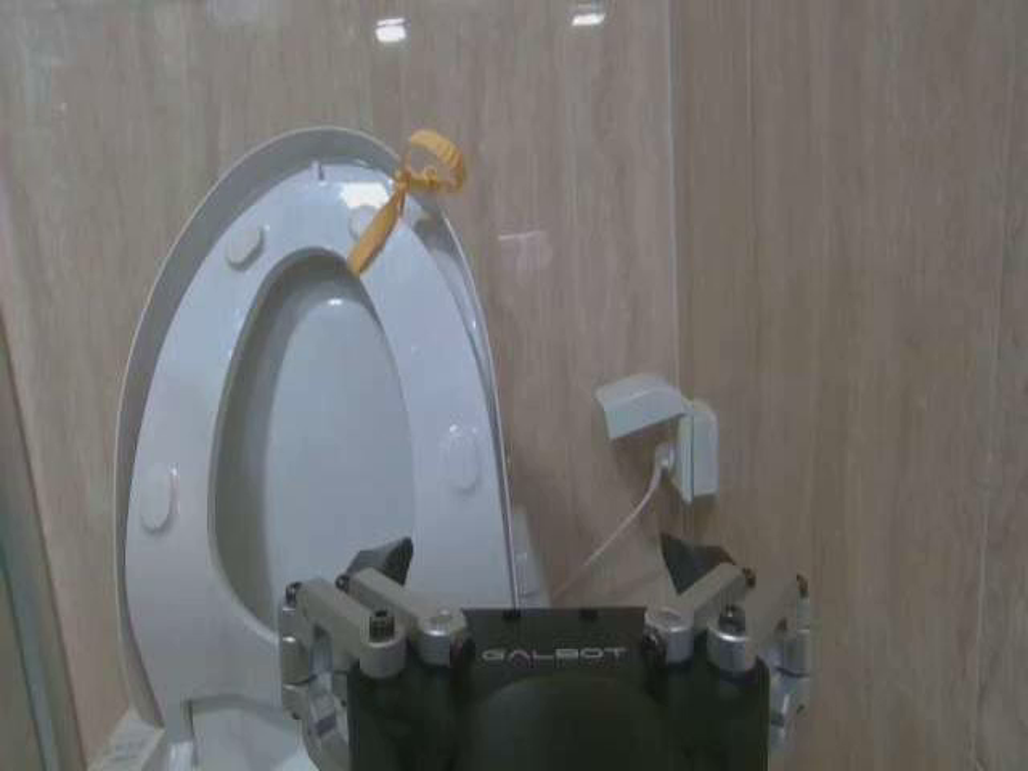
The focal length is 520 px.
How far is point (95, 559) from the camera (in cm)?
80.0
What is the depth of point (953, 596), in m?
0.329
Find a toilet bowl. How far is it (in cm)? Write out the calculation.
Position in the image: (309, 421)
Edges: (115, 459), (502, 438)
Size in the image = √((502 - 115)² + (459 - 438)²) = 388 px
Physical size ≈ 39.8 cm
Distance from the camera = focal length · physical size / size in the image = 520 · 39.8 / 388 = 53.3 cm
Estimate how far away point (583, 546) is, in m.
0.834
